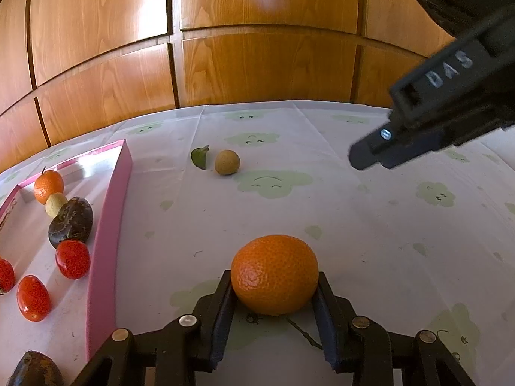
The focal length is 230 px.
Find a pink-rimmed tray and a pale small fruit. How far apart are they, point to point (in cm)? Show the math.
Pink-rimmed tray: pixel (92, 180), depth ≈ 20.0 cm
Pale small fruit: pixel (226, 161), depth ≈ 20.5 cm
Difference in the image plane ≈ 16.1 cm
Depth difference = 20.5 - 20.0 = 0.5 cm
Distance = sqrt(difference in the image plane^2 + depth difference^2) = sqrt(16.1^2 + 0.5^2) = 16.1 cm
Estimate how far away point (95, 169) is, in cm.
20.8
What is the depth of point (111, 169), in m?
0.214
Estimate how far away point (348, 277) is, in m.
0.132
